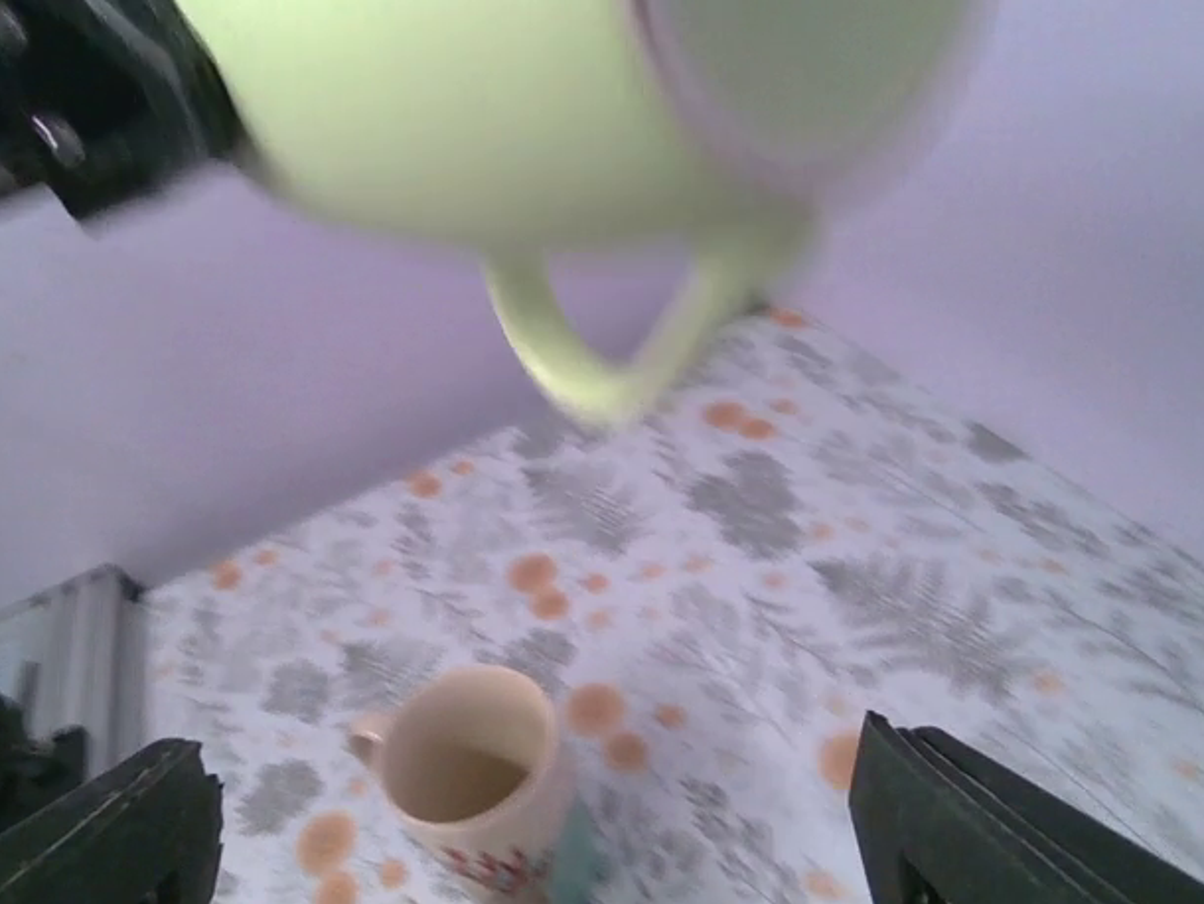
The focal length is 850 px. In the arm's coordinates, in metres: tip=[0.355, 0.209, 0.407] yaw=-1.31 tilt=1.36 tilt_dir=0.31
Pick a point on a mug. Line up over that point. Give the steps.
Mug: at (466, 754)
Where the gripper would land: below the image
Error right in the image ≈ -0.117 m
Error up in the image ≈ 0.218 m
Image right, in the arm's axes = (cos(yaw), sin(yaw)) = (cos(-1.31), sin(-1.31)) = (0.258, -0.966)
Image up, in the arm's axes = (-sin(yaw), cos(yaw)) = (0.966, 0.258)
Move = error right × image right + error up × image up = -0.117 × (0.258, -0.966) + 0.218 × (0.966, 0.258) = (0.180, 0.169) m
Target = tip + move = (0.355, 0.209) + (0.180, 0.169) = (0.535, 0.378) m
Length of the move = √(0.180² + 0.169²) = 0.247 m
Already lined up (within 0.02 m)? 0.247 ≥ 0.02, so no
